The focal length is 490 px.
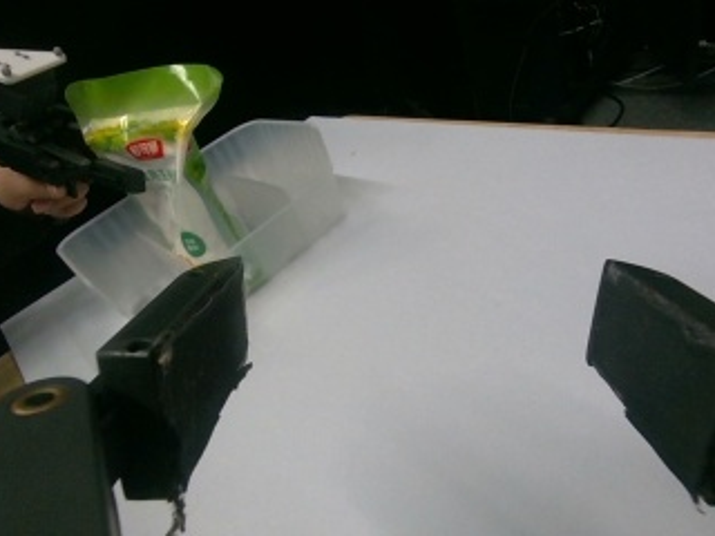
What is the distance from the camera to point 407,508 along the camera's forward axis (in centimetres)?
24.1

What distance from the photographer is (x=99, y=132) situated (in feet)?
1.34

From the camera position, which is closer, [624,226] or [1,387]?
[624,226]

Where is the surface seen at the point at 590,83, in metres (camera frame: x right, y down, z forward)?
(0.845, -0.667, 1.723)

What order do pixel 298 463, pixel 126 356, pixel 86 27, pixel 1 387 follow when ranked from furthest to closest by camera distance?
pixel 86 27, pixel 1 387, pixel 298 463, pixel 126 356

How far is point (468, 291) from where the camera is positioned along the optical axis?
0.34 m

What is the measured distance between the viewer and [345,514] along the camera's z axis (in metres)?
0.25

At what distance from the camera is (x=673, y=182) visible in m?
0.35

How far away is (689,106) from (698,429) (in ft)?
6.19

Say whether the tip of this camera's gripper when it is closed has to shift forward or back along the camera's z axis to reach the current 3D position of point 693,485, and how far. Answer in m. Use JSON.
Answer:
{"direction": "back", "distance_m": 0.043}

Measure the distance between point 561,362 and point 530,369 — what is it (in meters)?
0.02

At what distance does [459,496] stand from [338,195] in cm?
30.7

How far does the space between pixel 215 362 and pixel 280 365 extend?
0.28 m

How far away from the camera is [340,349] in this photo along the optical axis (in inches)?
13.56

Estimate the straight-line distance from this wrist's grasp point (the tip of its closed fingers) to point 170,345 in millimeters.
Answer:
58

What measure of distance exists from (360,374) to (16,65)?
1.233 feet

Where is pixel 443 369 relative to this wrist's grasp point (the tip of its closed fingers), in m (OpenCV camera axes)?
(0.041, 0.056, 0.186)

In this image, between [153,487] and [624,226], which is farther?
[624,226]

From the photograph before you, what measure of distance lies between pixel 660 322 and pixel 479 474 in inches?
7.47

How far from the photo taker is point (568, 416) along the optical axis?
0.808 feet

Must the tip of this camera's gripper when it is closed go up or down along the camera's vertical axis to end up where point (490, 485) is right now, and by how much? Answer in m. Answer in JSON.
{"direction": "down", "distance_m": 0.100}

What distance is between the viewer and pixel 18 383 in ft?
1.60

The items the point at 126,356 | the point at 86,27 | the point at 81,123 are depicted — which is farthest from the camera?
the point at 86,27

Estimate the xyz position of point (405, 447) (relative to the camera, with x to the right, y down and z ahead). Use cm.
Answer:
(2.7, 9.9, 26.7)

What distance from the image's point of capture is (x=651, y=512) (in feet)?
0.66

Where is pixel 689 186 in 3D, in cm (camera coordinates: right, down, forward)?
(24.0, -5.9, 34.3)

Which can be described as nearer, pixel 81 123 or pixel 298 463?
pixel 298 463
